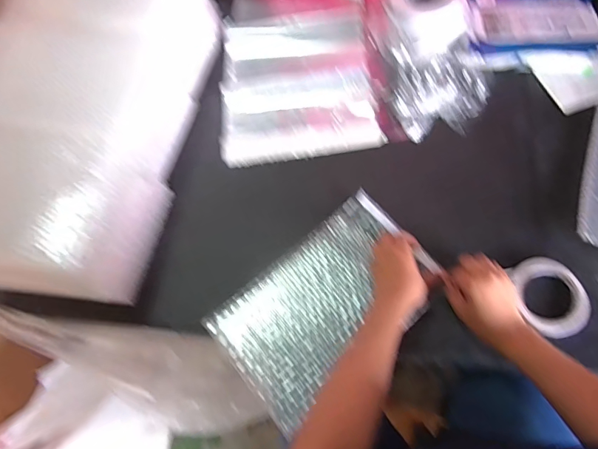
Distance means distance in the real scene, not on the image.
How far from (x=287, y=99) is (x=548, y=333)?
557mm

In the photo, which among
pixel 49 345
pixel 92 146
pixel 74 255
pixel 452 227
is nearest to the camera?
pixel 74 255

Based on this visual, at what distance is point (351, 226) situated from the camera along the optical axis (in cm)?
64.8

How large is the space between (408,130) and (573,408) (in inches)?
18.23

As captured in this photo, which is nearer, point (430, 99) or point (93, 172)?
point (93, 172)

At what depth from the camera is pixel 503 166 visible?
650 mm

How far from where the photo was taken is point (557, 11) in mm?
701

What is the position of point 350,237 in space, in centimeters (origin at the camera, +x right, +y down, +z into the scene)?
(8.2, 1.9, 64.2)

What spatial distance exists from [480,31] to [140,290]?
28.24 inches

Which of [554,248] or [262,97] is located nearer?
[554,248]

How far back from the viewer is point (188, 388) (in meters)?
0.949

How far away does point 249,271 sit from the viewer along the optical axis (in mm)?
739

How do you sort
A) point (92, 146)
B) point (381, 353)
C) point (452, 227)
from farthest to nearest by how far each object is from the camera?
point (452, 227) > point (92, 146) > point (381, 353)

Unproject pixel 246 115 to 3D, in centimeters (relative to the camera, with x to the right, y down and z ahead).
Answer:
(-9.0, -19.8, 76.9)

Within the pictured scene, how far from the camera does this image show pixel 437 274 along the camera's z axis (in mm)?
594

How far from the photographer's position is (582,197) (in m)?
0.592

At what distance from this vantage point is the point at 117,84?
25.08 inches

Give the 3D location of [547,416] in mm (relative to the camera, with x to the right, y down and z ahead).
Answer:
(306, 235, 501)

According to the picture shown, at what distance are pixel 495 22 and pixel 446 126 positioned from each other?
0.747ft

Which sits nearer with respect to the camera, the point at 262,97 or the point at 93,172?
the point at 93,172

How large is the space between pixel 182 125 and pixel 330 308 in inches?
16.33

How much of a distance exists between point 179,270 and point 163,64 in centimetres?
34.2

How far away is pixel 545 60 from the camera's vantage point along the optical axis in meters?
0.703
